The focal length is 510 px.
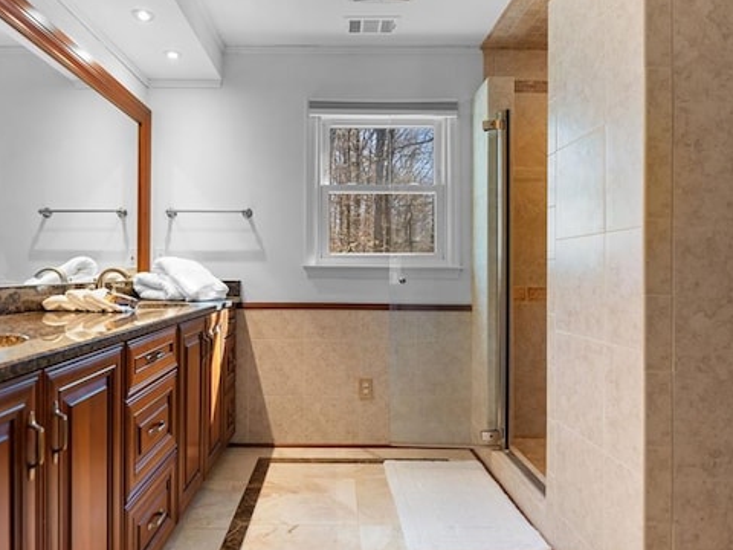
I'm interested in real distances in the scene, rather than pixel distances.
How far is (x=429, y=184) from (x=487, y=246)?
0.50 m

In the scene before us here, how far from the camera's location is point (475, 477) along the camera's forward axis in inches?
101

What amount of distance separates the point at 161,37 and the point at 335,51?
3.30 ft

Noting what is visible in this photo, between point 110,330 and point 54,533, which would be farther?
point 110,330

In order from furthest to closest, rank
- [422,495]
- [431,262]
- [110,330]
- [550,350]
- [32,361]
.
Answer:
[431,262] → [422,495] → [550,350] → [110,330] → [32,361]

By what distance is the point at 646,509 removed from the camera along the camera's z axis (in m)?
1.38

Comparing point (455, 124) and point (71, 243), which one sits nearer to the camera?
point (71, 243)

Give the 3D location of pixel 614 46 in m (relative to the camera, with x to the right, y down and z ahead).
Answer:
(0.70, -0.65, 1.49)

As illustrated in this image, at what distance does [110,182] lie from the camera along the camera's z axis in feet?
8.31

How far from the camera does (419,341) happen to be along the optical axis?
8.80ft

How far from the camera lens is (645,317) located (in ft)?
4.51

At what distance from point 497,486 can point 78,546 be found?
185 cm

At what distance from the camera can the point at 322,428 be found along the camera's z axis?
2.98 meters

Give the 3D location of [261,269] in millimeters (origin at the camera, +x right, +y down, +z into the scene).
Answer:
(-617, -32, 2979)

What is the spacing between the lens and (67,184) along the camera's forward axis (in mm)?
2181

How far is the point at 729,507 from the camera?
1395mm

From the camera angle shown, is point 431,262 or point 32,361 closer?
point 32,361

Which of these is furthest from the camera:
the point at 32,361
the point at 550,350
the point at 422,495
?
the point at 422,495

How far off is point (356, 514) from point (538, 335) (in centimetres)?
143

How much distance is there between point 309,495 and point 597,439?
1.30 metres

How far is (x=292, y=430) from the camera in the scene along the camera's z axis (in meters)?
2.97

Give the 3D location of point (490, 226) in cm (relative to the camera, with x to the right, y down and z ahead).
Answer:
(64, -25, 269)

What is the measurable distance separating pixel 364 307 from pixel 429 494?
3.50ft
